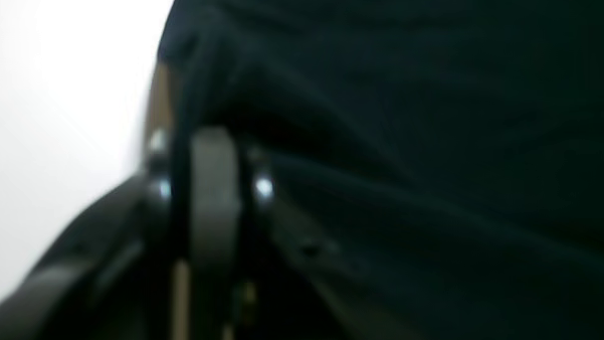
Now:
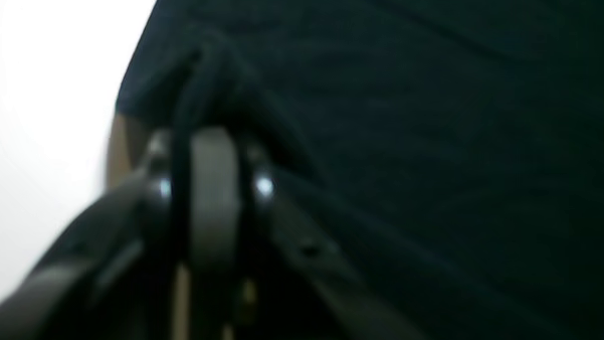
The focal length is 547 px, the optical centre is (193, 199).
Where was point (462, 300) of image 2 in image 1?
[513, 231]
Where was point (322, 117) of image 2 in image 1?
[368, 48]
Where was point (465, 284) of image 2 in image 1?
[516, 215]
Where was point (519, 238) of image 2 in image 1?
[571, 170]
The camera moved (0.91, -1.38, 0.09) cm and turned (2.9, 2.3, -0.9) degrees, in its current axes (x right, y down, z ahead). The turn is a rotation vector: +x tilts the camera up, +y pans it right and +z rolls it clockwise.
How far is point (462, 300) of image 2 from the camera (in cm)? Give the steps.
In image 1: (513, 231)
Lens distortion: small
Without the rotation = (513, 231) rotated by (-2.9, -2.3, 0.9) degrees = (485, 263)
Shift in y = 263 − 300 = -37 px
Pixels from centre = 263 − 199 = 64 px
Depth = (focal length × move down − pixels from centre × move ahead) ÷ shift = (547 × (-1.38) − 64 × 0.09) ÷ (-37) = (-754.86 − 5.76) ÷ (-37) = -760.62 ÷ (-37) = 20.6 cm
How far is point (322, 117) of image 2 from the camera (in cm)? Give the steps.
In image 1: (368, 48)
Lens distortion: small
Without the rotation = (368, 48) rotated by (-2.9, -2.3, 0.9) degrees = (344, 82)
Shift in y = 82 − 117 = -35 px
Pixels from centre = 82 − 199 = -117 px
Depth = (focal length × move down − pixels from centre × move ahead) ÷ shift = (547 × (-1.38) − (-117) × 0.09) ÷ (-35) = (-754.86 − (-10.53)) ÷ (-35) = -744.33 ÷ (-35) = 21.3 cm
